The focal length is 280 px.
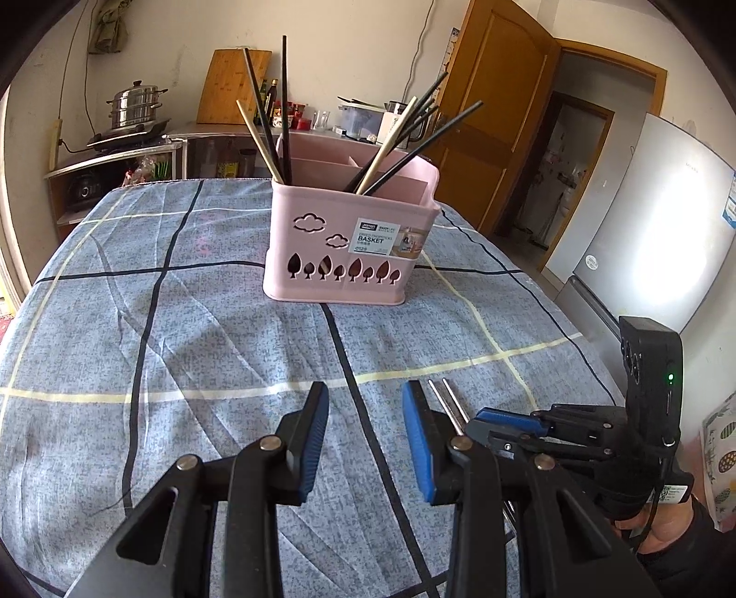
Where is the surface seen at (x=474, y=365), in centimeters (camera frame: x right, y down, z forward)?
(10.5, 4.6, 25.1)

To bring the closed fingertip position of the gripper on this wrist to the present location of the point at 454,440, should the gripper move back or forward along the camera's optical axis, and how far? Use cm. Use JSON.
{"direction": "back", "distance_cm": 5.4}

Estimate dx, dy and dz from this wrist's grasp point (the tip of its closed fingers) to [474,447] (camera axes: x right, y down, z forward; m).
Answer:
(0.032, 0.004, -0.059)

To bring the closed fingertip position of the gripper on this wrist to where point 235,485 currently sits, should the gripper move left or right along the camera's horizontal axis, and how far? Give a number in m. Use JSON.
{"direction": "left", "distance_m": 0.032}

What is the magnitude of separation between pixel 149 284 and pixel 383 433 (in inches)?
9.88

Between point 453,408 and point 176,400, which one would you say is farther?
point 453,408

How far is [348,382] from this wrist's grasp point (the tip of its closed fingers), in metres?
0.079

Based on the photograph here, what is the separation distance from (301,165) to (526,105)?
1.839m

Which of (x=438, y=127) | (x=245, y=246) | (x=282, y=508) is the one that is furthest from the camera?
(x=438, y=127)

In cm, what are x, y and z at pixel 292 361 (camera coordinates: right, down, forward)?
(-5.3, 3.3, 20.5)

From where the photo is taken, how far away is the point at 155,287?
21.7 cm

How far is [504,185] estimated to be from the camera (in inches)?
62.14

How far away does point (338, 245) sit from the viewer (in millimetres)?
237

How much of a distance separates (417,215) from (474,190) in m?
1.627

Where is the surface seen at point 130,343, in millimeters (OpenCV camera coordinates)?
(-186, 22, 168)

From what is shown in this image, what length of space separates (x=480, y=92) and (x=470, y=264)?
137.1cm

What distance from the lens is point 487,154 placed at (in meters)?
1.378

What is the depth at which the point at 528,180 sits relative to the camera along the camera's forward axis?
8.691 feet

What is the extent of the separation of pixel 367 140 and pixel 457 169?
0.572m

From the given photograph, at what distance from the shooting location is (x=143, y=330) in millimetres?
180

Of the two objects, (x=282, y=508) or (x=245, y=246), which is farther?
(x=245, y=246)

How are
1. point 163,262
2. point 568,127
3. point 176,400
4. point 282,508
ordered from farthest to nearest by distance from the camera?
point 568,127 > point 163,262 > point 176,400 > point 282,508

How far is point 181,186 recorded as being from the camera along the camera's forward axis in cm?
39.2

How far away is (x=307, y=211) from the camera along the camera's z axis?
207 mm

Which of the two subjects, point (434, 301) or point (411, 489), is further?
point (434, 301)

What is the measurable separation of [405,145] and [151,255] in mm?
1218

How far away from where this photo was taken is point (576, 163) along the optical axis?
2.510 metres
